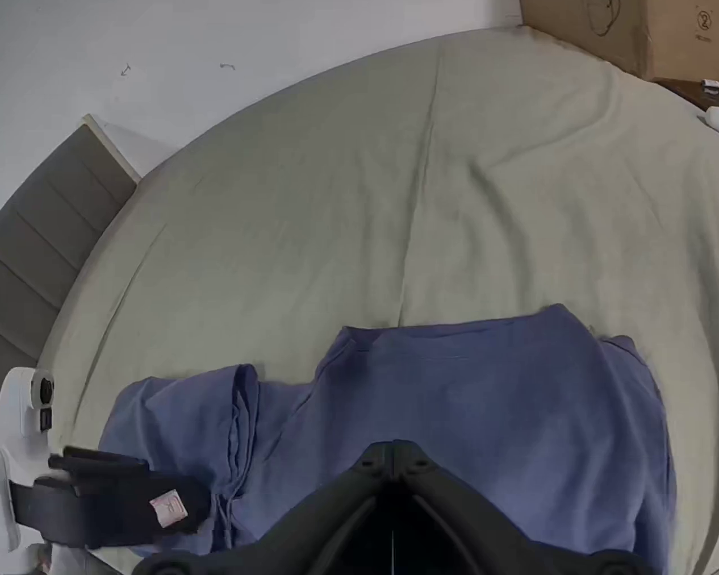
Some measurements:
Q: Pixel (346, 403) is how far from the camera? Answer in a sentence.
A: I'd estimate 174 millimetres.
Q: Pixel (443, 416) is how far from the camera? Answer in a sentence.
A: I'd estimate 149 millimetres.
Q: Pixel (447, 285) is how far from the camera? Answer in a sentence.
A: I'd estimate 225 millimetres.
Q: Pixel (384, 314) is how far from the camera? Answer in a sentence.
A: I'd estimate 231 millimetres.
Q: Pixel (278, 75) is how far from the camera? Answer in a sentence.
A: I'd estimate 891 millimetres.
